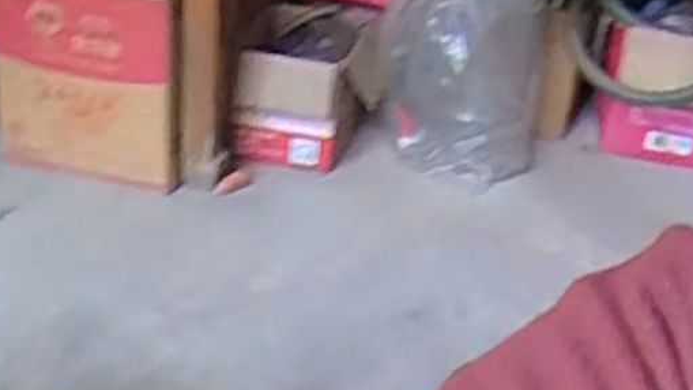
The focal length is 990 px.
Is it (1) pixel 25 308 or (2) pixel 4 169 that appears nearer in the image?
(1) pixel 25 308

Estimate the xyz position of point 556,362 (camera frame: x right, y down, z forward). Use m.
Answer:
(0.077, 0.061, 0.365)

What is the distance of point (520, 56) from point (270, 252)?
578mm

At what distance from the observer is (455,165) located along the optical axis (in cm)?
173.4

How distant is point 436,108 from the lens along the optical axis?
1.701 m

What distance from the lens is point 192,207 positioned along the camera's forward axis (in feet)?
5.249

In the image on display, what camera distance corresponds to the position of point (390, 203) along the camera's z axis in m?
1.658

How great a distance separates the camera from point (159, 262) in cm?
142.9

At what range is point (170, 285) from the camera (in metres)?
1.377

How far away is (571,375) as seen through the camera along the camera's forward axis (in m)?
0.359

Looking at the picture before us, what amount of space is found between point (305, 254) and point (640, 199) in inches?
24.75

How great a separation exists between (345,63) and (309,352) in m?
0.616

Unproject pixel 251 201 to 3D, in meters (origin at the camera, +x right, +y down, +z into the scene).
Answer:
(-0.157, 0.010, 1.638)

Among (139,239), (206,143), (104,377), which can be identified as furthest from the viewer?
(206,143)

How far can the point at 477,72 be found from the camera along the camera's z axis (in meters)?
1.640

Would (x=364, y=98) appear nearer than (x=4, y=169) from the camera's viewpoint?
No

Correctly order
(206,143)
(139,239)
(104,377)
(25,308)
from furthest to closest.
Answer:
1. (206,143)
2. (139,239)
3. (25,308)
4. (104,377)

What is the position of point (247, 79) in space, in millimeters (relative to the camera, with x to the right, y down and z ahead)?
(-164, -191, 1640)

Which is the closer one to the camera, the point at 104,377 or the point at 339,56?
the point at 104,377

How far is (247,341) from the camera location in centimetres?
127.0

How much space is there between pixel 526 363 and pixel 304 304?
0.989 meters

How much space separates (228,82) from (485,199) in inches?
18.75

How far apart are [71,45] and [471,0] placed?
646 mm
